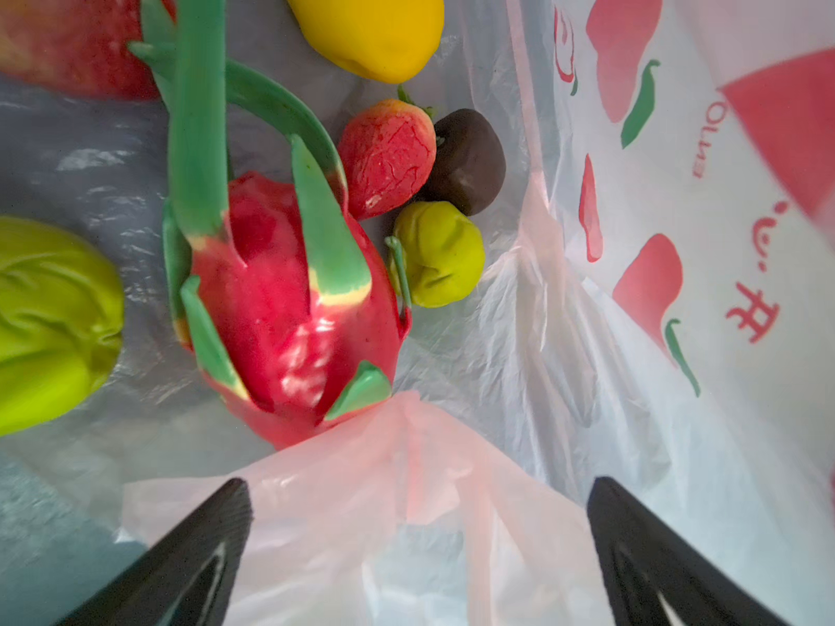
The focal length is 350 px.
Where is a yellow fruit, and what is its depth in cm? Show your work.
Position in the image: (380, 37)
Edge pixels: (308, 41), (439, 41)
Size in the image = 439 - 308 = 131 px
Real size ≈ 6.5 cm
Depth = focal length * real size / size in the image = 350 * 6.5 / 131 = 17.4 cm
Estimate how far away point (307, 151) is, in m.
0.130
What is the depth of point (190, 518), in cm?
7.7
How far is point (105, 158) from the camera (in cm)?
14.3
